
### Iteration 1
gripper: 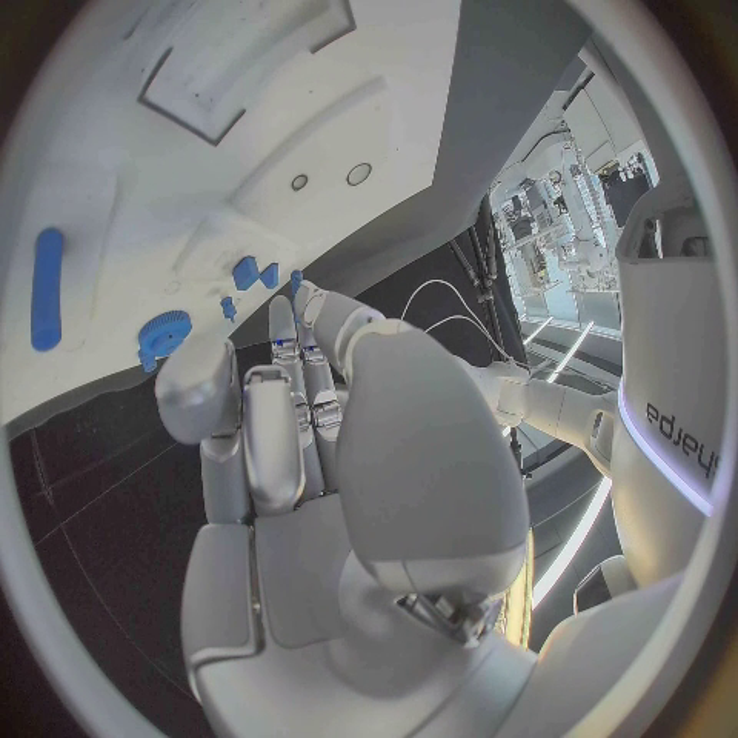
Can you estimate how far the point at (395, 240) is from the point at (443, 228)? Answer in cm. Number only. 16.1
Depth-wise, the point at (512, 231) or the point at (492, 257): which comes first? point at (492, 257)
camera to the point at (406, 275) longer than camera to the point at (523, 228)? no
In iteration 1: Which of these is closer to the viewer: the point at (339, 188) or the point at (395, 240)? point at (339, 188)

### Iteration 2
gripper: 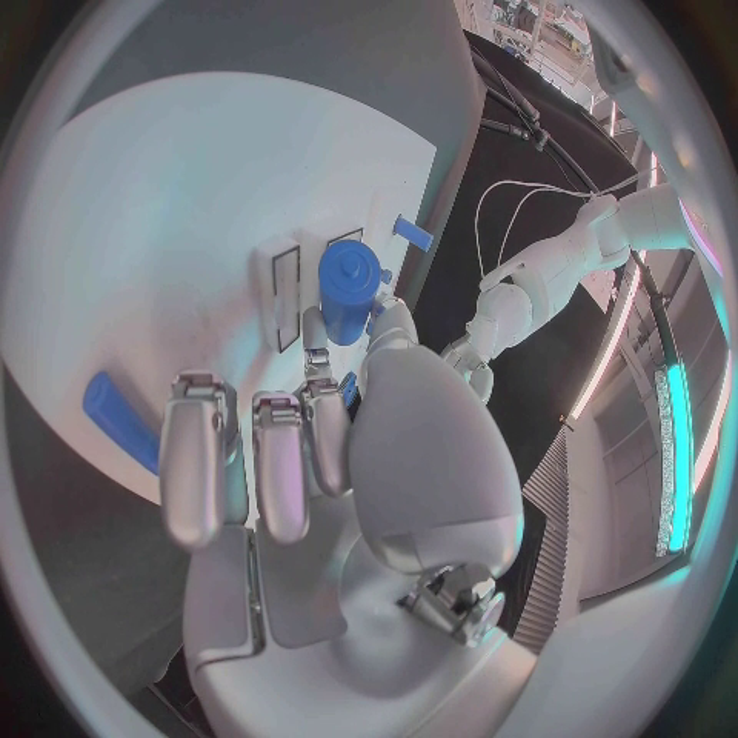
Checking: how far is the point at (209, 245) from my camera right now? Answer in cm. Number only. 6.5
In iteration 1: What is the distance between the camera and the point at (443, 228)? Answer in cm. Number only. 43.2
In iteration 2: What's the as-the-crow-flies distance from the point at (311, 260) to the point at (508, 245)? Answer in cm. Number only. 73.0
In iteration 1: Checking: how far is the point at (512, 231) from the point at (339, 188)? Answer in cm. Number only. 427.5
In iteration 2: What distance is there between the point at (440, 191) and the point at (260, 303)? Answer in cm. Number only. 41.8
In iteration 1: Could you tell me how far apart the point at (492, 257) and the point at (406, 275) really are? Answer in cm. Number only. 29.5
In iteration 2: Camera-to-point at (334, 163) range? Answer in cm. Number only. 10.0
